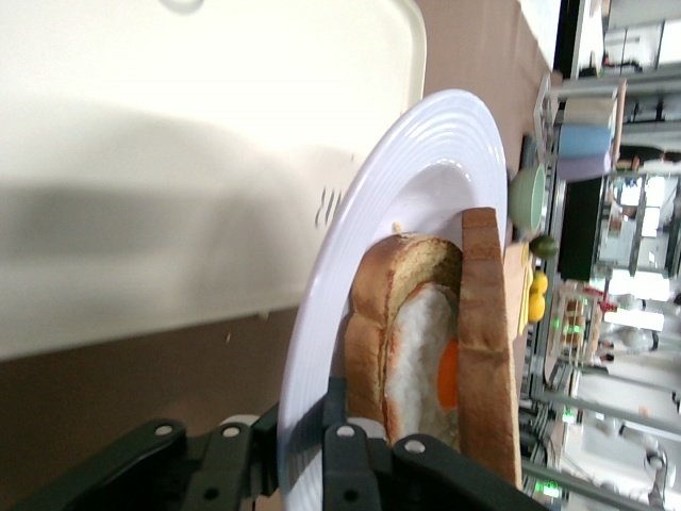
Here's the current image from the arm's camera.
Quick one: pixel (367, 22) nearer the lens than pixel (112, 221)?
Nope.
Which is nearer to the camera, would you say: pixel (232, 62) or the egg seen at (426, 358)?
It's the egg seen at (426, 358).
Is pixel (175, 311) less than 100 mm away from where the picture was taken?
Nope.
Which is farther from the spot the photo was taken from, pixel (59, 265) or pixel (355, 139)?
I think pixel (355, 139).
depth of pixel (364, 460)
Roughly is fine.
Pixel (364, 460) sits about 105 mm away.
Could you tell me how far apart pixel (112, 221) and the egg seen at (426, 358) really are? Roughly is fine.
About 154 mm, straight-line.
